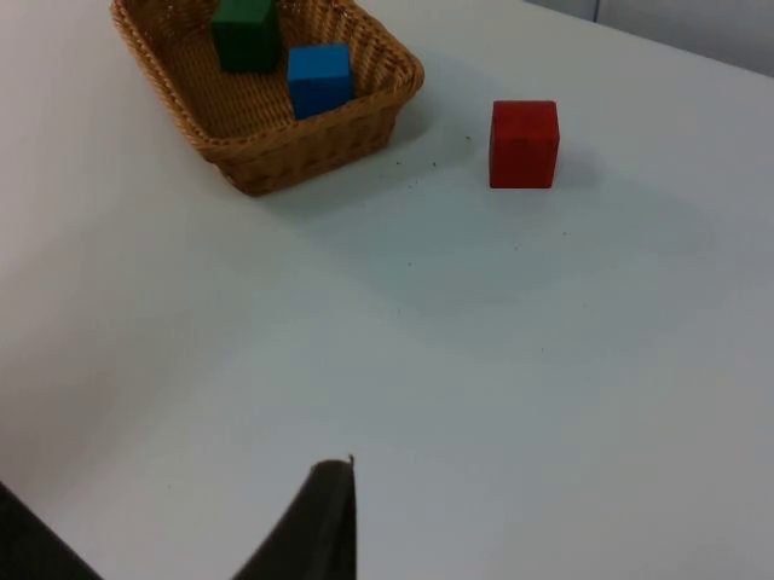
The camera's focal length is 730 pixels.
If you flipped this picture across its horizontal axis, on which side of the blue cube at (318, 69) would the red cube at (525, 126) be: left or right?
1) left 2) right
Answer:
2) right
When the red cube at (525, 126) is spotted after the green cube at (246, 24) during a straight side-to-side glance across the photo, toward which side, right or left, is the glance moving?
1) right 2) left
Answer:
1) right
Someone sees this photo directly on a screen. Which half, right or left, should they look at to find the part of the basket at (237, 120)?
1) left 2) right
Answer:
1) left
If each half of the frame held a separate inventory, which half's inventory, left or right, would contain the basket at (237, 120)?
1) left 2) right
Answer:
1) left
